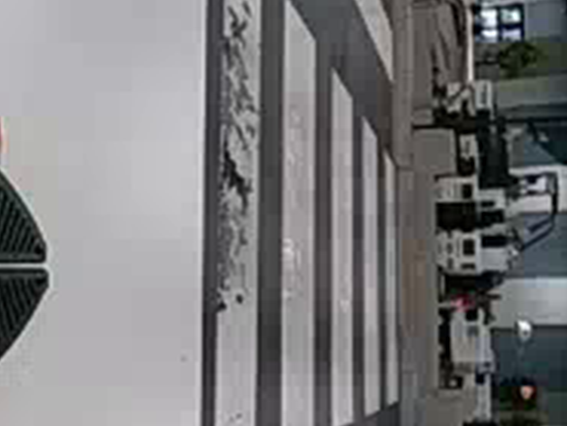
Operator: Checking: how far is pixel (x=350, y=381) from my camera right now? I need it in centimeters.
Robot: Its depth is about 437.7 centimeters.
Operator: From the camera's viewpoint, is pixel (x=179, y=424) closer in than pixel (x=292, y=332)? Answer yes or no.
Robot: Yes
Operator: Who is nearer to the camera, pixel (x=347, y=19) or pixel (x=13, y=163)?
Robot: Pixel (x=13, y=163) is in front.
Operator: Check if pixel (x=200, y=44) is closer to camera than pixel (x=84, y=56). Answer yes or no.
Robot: No
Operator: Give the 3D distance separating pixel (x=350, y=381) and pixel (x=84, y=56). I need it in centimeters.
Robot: Estimated: 416.6 centimeters.
